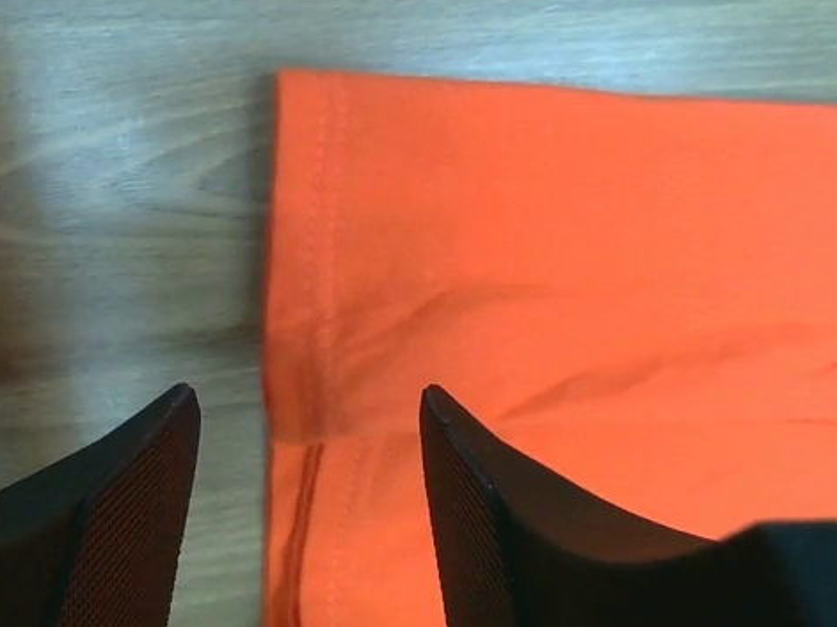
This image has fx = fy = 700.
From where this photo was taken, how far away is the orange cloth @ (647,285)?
~22.0 cm

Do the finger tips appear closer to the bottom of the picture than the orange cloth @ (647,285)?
yes

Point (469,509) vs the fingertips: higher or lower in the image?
lower

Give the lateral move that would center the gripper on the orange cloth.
10.5 cm to the right

